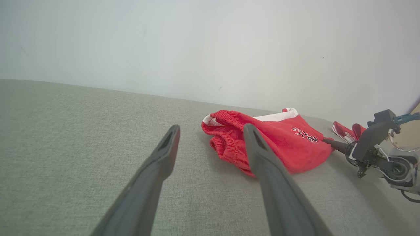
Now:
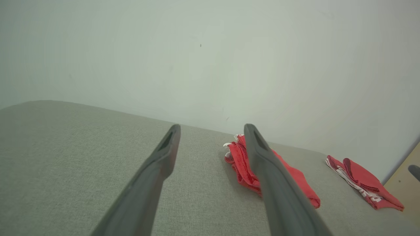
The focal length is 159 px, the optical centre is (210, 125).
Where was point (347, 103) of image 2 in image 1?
[352, 63]
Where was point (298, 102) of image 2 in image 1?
[300, 64]
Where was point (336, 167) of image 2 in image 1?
[343, 134]
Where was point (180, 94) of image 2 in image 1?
[162, 61]
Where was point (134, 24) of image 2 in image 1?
out of view
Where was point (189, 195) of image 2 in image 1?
[176, 189]
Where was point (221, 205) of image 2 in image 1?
[219, 197]
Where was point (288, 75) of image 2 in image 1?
[290, 30]
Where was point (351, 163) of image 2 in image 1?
[362, 129]
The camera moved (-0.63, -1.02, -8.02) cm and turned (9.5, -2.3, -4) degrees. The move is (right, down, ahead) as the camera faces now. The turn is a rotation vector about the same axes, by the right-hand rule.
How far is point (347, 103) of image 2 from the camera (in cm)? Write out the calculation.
In image 1: (352, 63)
Lens distortion: too large to triangulate
Estimated depth ≈ 73.9 cm
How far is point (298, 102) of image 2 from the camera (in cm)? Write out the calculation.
In image 1: (300, 64)
Lens distortion: small
Without the rotation = (300, 64) rotated by (-9.5, 2.3, 4) degrees = (307, 98)
Parallax in x = 307 − 298 = 9 px, too small to triangulate
Estimated depth ≈ 70.3 cm
